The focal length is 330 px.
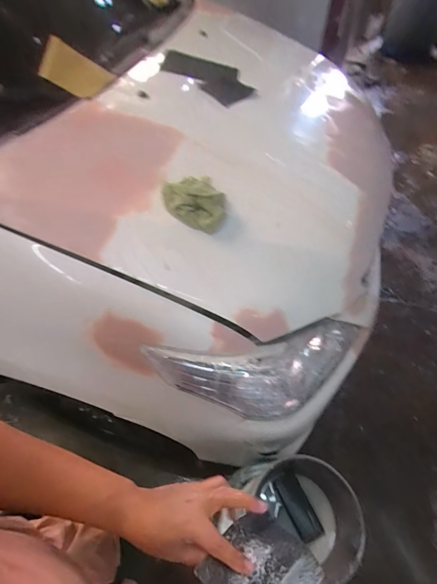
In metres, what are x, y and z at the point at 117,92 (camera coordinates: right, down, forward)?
(-0.257, -0.507, 0.828)

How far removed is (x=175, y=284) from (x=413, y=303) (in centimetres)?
180.3

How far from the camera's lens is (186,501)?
399 millimetres

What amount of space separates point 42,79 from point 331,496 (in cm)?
118.7

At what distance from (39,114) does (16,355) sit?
0.527 metres

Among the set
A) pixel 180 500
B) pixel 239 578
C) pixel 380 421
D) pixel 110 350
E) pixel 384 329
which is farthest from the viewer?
pixel 384 329

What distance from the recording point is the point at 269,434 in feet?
2.549

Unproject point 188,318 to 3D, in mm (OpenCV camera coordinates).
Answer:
(-55, 48, 597)

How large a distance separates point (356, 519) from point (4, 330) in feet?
2.760

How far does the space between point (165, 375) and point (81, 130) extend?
52.8cm

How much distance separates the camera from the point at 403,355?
5.607 feet

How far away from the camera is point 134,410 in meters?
0.783

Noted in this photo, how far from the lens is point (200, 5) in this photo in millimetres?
1728

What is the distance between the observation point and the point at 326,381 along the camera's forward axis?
81.3 centimetres

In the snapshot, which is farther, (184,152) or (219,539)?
(184,152)

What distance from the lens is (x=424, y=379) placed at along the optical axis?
5.346 feet

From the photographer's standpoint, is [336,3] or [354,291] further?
[336,3]

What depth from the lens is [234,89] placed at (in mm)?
1034

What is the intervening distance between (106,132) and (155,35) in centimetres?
67.6

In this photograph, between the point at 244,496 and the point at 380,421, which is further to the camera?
the point at 380,421

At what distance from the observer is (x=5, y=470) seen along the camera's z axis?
1.213 ft

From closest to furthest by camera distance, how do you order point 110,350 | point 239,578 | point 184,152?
point 239,578, point 110,350, point 184,152

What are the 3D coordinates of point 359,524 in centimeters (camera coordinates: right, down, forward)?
(29.0, 47.6, 66.7)
